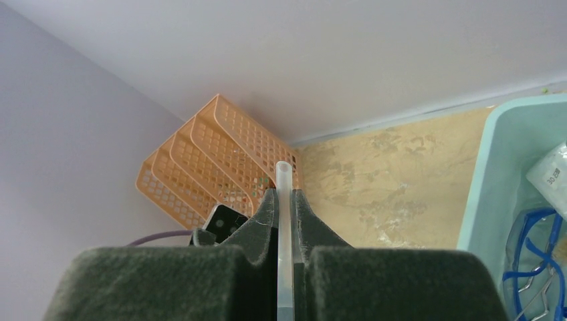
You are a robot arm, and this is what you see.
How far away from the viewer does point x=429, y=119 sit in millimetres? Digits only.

558

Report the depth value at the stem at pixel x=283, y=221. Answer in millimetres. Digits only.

102

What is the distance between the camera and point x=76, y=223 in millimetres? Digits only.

678

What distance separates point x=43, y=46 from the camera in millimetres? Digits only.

676

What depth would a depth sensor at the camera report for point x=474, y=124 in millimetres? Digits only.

492

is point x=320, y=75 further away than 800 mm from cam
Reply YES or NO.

NO.

